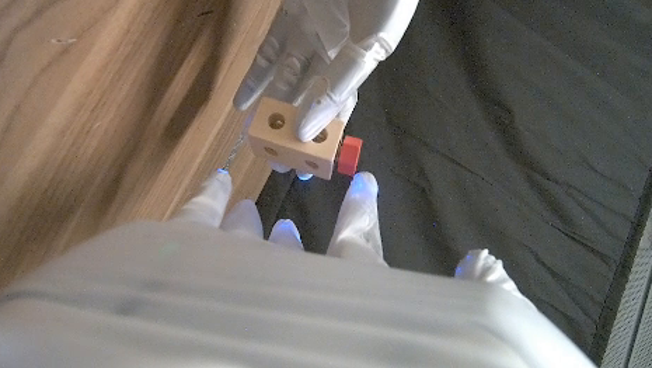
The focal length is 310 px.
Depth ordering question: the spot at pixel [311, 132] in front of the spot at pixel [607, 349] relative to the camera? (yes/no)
Yes

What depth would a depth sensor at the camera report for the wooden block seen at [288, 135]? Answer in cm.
Around 19 cm

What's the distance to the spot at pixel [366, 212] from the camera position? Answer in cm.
Around 14 cm

